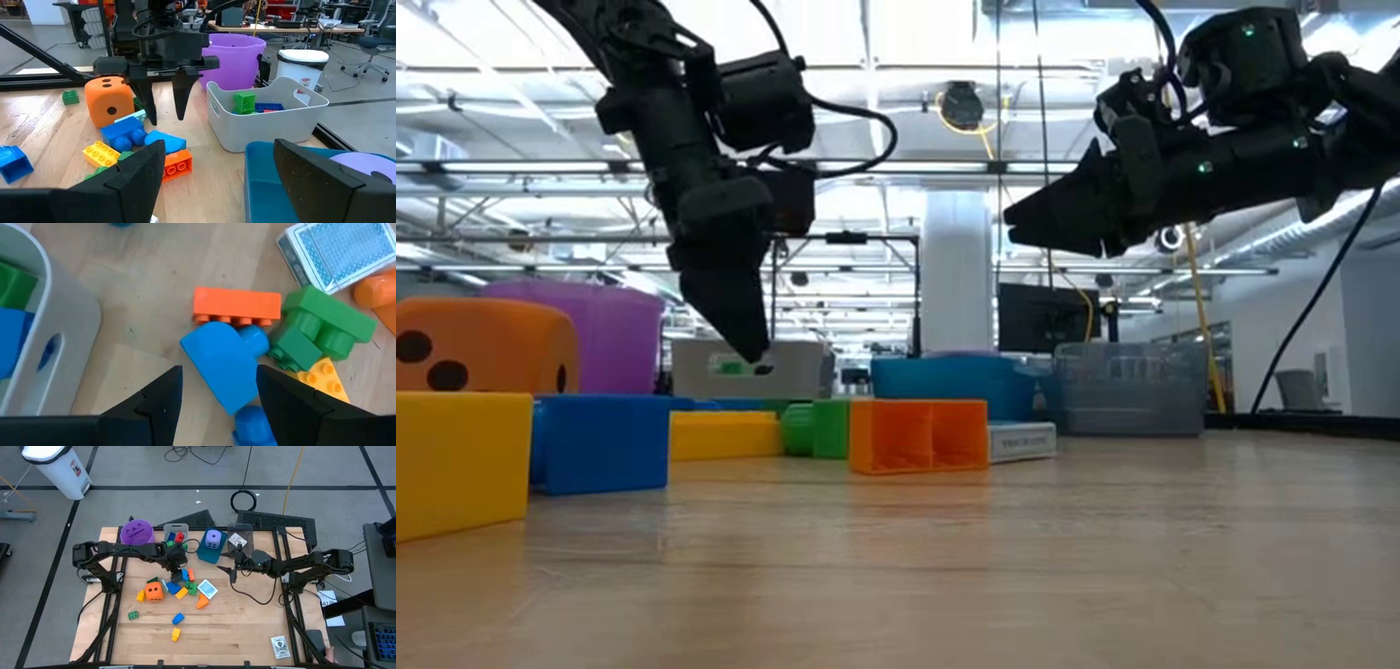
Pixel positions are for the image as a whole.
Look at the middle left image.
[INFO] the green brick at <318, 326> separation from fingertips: 0.097 m
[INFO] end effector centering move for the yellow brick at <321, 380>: 0.085 m to the right, 0.030 m down
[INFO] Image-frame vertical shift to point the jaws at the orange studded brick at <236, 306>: up
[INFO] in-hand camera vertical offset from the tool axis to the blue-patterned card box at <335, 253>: 0.064 m up
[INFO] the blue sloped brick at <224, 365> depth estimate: 0.138 m
